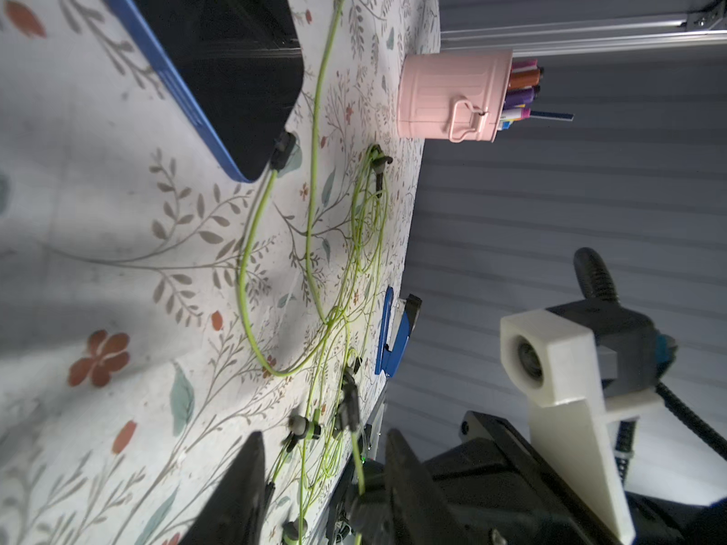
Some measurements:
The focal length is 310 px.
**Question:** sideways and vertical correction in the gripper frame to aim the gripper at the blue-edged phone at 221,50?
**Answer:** left: 0.034 m / up: 0.104 m

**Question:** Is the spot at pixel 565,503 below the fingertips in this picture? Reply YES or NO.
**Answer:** YES

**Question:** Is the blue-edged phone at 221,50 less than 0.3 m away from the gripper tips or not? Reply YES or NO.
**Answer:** YES

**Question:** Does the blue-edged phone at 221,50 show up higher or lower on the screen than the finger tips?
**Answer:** higher

